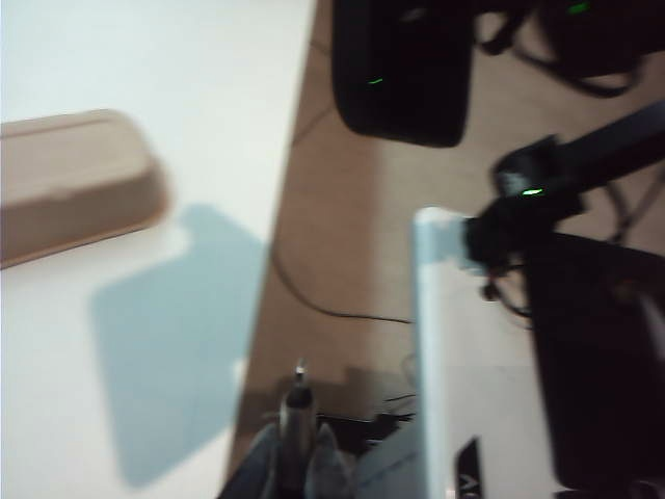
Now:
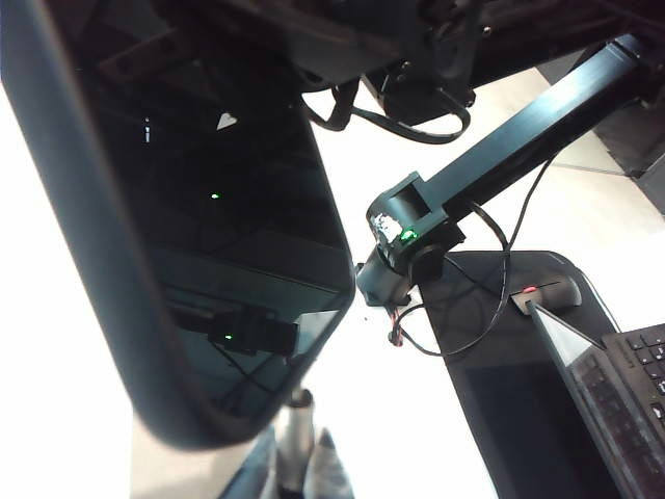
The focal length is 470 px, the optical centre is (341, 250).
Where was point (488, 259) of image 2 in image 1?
[594, 247]
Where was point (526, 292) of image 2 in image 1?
[627, 284]
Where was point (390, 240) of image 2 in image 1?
[509, 195]
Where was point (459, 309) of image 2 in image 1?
[555, 283]
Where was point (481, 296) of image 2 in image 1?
[581, 277]
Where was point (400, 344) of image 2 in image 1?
[490, 299]
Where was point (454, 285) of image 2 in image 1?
[555, 260]
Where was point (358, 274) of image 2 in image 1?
[468, 227]
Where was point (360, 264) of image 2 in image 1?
[471, 219]
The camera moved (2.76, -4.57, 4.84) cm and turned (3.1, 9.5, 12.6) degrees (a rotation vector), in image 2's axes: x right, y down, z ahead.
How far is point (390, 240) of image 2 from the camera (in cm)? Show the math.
Match in image 1: (509, 195)
Lens distortion: small
With the camera's turn undone = (509, 195) rotated by (-3.1, -9.5, -12.6) degrees = (413, 197)
Shift in y = 197 − 240 = -43 px
Pixels from centre = 197 − 250 = -53 px
Depth = (focal length × move down − pixels from centre × move ahead) ÷ shift = (470 × (-4.57) − (-53) × 4.84) ÷ (-43) = (-2147.9 − (-256.52)) ÷ (-43) = -1891.38 ÷ (-43) = 44.0 cm
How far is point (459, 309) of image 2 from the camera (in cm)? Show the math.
Match in image 1: (555, 283)
Lens distortion: small
With the camera's turn undone = (555, 283) rotated by (-3.1, -9.5, -12.6) degrees = (472, 269)
Shift in y = 269 − 309 = -40 px
Pixels from centre = 269 − 250 = 19 px
Depth = (focal length × move down − pixels from centre × move ahead) ÷ shift = (470 × (-4.57) − 19 × 4.84) ÷ (-40) = (-2147.9 − 91.96) ÷ (-40) = -2239.86 ÷ (-40) = 56.0 cm
